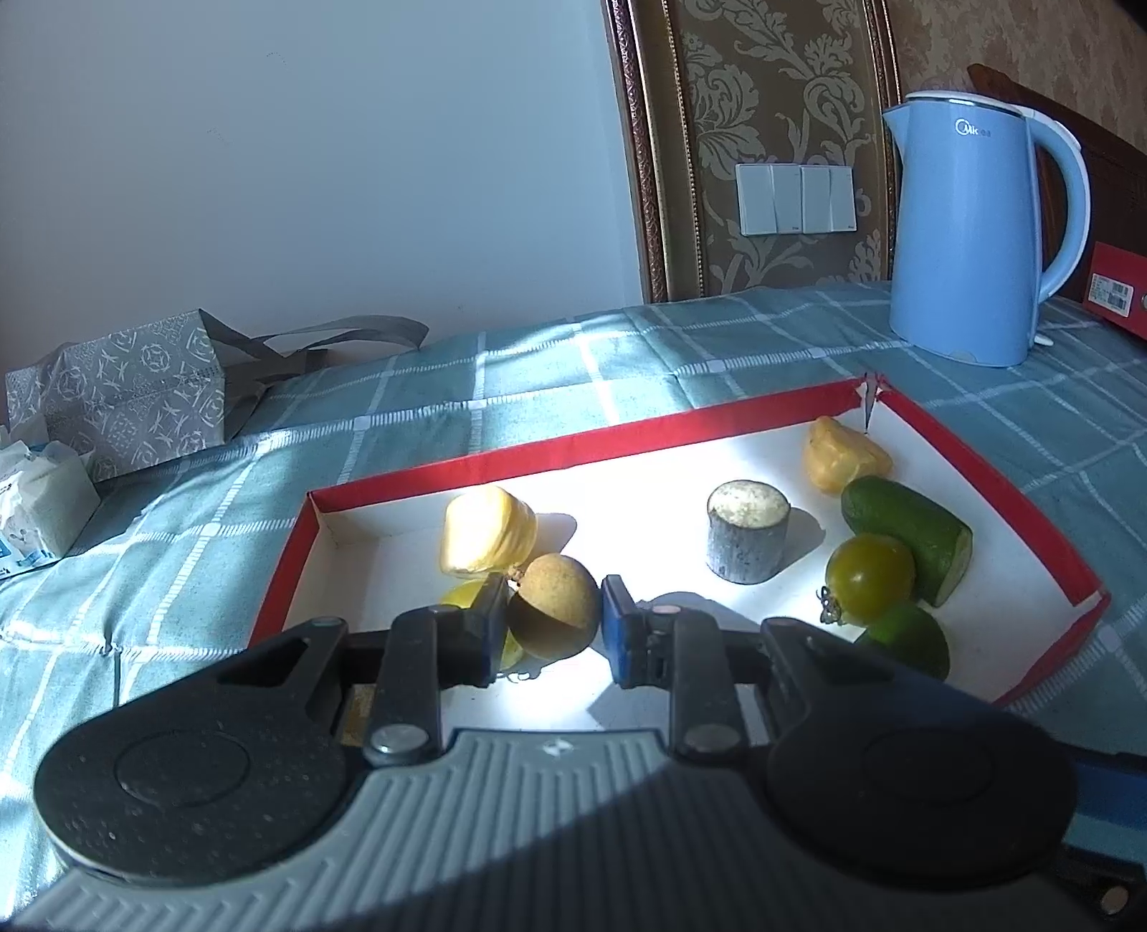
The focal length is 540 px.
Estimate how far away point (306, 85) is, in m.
0.492
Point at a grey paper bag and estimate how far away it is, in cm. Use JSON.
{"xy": [145, 396], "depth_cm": 37.1}
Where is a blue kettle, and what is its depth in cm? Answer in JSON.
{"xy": [969, 279], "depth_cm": 32.4}
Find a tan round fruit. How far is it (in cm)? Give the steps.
Pixel: (555, 609)
Edge pixels: (532, 655), (580, 564)
Apparent size = sqrt((580 - 532)^2 + (655 - 564)^2) = 103 px
Actual size: about 2.8 cm
Distance = focal length * actual size / apparent size = 540 * 2.8 / 103 = 14.7 cm
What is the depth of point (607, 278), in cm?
65.0
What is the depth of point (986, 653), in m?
0.142
